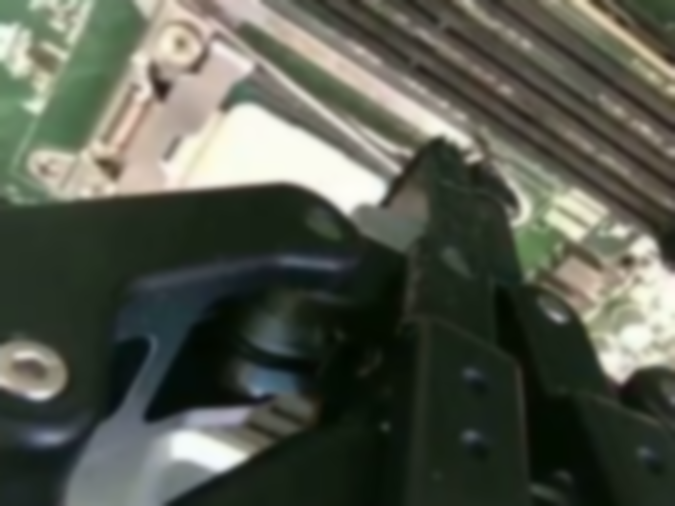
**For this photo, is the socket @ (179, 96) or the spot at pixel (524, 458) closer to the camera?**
spot at pixel (524, 458)

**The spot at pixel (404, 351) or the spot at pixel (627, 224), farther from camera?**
spot at pixel (627, 224)

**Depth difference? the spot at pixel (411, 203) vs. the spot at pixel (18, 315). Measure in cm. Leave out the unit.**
6.8

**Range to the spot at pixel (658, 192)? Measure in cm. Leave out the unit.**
19.1

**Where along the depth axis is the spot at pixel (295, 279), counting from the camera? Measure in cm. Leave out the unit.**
10.4

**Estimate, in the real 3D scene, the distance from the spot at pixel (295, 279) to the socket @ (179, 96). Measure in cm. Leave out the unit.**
9.6

